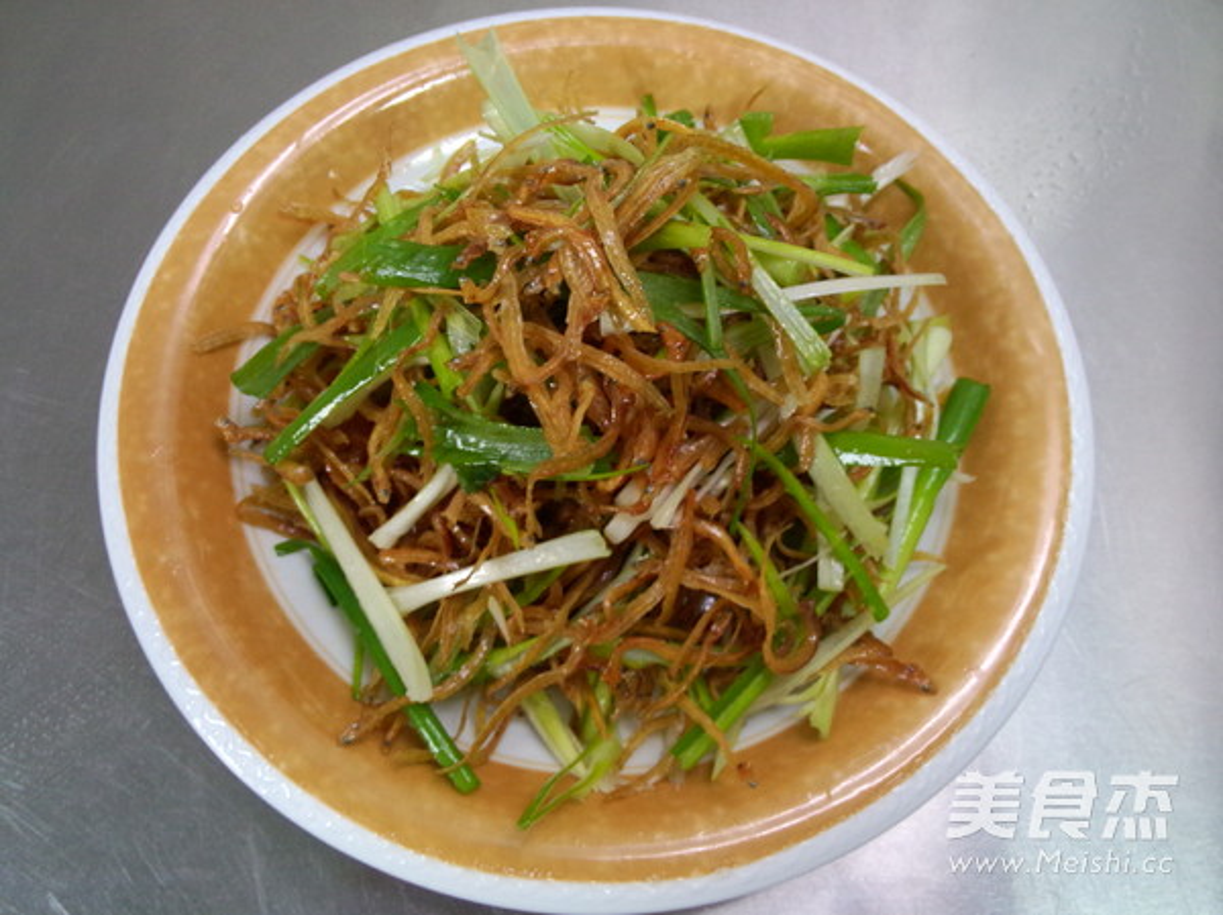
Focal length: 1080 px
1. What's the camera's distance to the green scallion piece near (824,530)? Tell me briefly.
Estimated at 260 mm.
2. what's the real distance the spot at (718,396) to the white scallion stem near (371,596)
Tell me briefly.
Approximately 98 mm.
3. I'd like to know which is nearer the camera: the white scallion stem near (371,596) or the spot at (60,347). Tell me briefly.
The white scallion stem near (371,596).
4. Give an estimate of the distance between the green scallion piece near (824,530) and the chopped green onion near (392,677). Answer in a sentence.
I get 111 mm.
